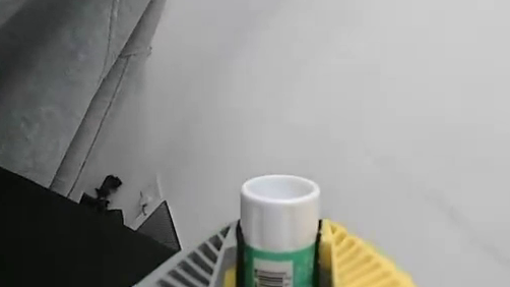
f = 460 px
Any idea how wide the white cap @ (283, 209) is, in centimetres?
2.0 cm
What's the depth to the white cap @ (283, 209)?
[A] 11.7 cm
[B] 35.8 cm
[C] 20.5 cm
[A] 11.7 cm
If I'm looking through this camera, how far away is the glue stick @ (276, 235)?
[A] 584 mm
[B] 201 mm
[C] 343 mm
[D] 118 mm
[D] 118 mm
